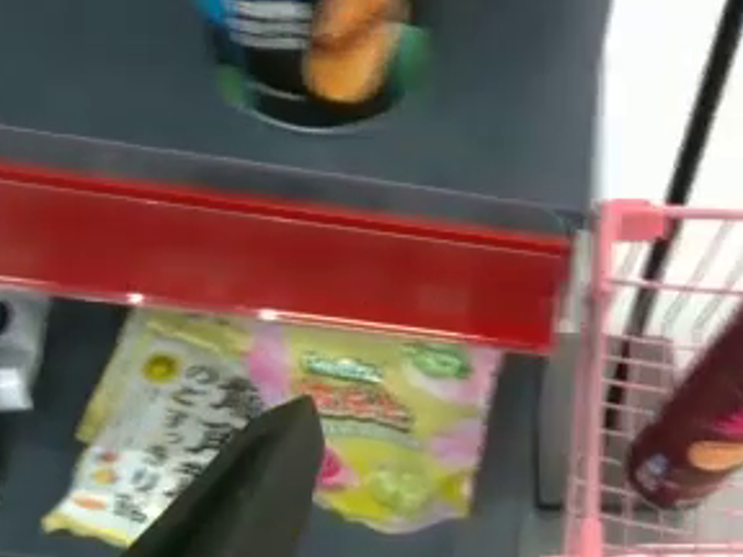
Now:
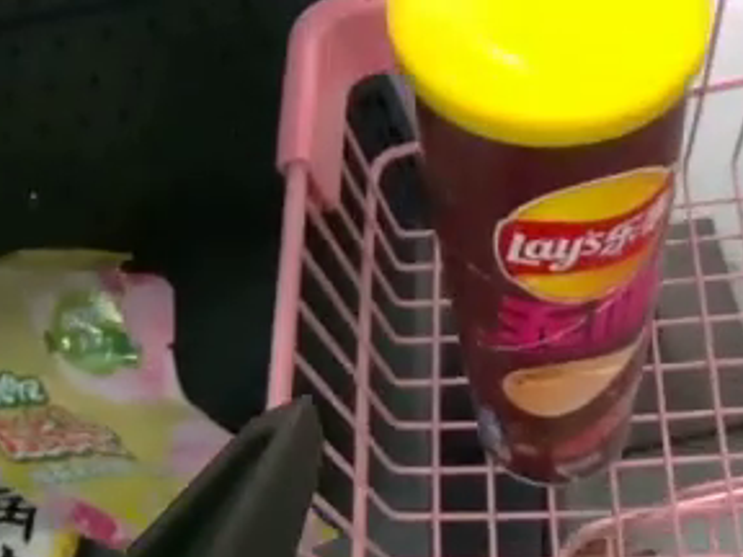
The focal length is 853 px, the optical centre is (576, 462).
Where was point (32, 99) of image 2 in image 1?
hidden
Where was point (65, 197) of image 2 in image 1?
hidden
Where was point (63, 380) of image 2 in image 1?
[401, 373]
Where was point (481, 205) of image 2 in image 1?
out of view
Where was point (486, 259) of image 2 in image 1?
out of view
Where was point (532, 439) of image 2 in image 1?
[681, 478]
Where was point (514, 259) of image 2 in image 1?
out of view
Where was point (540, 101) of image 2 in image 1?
out of view
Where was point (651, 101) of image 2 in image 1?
out of view
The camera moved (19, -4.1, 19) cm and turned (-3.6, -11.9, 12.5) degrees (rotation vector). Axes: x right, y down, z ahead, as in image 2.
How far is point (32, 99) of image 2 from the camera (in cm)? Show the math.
Same point in image 1: hidden, so can't triangulate
Depth by eye: about 45.5 cm
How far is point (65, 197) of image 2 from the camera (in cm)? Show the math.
Same point in image 1: hidden, so can't triangulate
Depth by eye: about 51.8 cm
